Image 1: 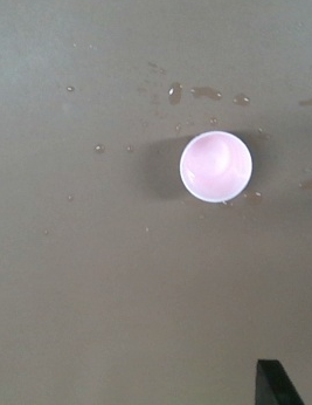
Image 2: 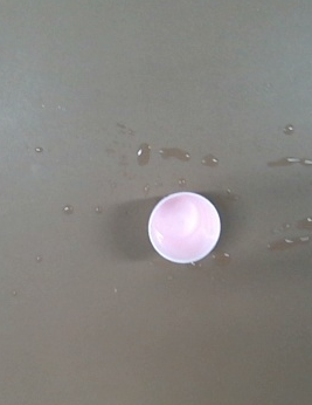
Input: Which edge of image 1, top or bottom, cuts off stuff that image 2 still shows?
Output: Top
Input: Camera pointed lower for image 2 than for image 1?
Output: No
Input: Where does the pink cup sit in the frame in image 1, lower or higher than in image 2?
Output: Higher
